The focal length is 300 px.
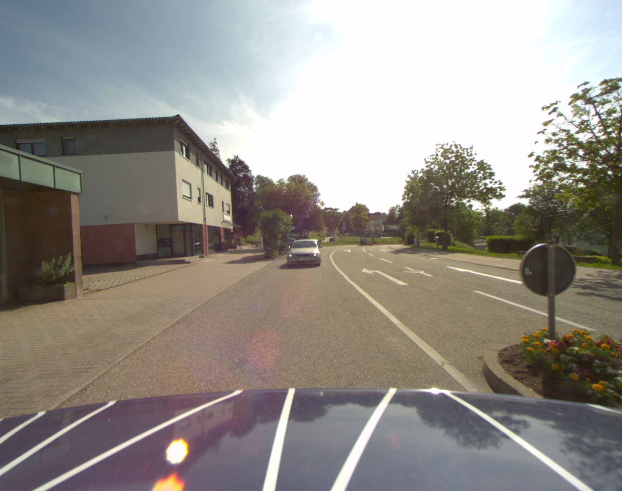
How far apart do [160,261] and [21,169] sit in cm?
1347

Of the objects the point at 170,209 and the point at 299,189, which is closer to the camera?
the point at 170,209

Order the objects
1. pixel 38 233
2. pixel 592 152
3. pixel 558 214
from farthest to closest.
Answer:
pixel 558 214
pixel 592 152
pixel 38 233

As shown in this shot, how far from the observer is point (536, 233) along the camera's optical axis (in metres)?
33.5

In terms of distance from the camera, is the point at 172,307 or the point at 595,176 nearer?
the point at 172,307

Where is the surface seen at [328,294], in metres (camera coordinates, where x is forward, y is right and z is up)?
(8.65, 0.46, -1.41)

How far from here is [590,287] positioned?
8980mm

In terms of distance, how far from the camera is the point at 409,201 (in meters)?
36.3

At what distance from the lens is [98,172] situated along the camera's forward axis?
17936mm

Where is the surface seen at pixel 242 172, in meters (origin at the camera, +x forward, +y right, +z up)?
(54.12, -12.89, 13.51)

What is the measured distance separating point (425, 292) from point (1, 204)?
37.1ft

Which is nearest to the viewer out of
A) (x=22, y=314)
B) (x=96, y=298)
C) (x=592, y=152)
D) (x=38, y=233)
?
(x=22, y=314)

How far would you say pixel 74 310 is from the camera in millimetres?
7005

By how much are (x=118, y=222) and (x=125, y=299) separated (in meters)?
12.7

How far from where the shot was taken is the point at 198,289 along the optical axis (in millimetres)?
9583

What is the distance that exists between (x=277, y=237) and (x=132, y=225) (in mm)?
9647

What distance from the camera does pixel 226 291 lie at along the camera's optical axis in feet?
29.9

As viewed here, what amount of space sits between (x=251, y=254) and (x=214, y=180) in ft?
26.9

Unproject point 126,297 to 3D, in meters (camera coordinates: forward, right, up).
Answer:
(8.41, -5.42, -1.52)

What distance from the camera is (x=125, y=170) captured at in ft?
59.3

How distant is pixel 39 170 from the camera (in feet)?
21.7

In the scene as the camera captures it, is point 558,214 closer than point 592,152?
No

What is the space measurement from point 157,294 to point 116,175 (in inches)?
572
